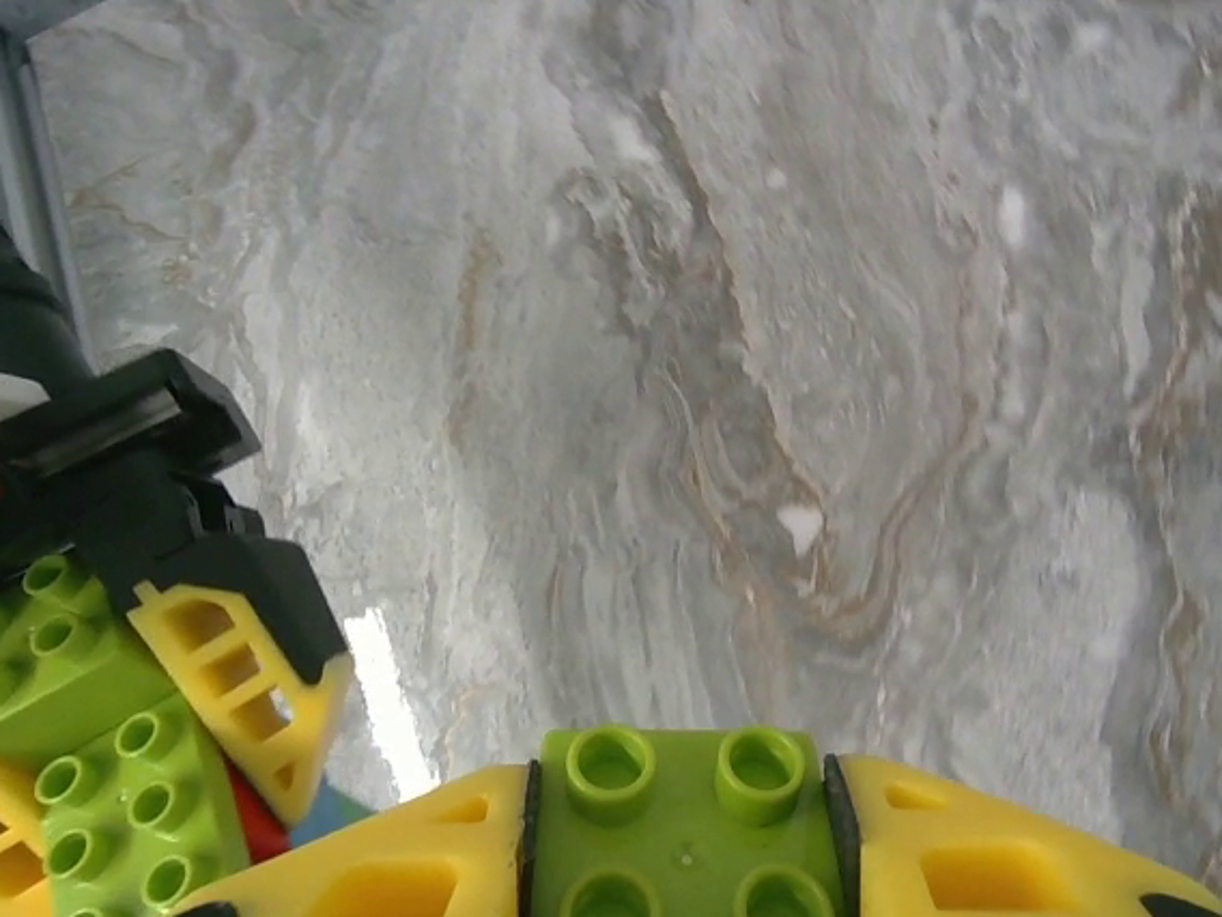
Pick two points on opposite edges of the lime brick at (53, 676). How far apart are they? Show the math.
Physical size ~ 3.5 cm
Edge pixels: (4, 592), (90, 739)
Size in the image = sqrt((90 - 4)**2 + (739 - 592)**2) = 170 px
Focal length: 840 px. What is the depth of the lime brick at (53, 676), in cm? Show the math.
Depth = focal length * physical size / size in the image = 840 * 3.5 / 170 = 17.3 cm
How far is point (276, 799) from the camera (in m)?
0.179
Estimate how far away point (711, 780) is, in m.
0.089
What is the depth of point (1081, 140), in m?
0.398
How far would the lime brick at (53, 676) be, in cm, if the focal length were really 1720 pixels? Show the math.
Depth = focal length * physical size / size in the image = 1720 * 3.5 / 170 = 35.4 cm
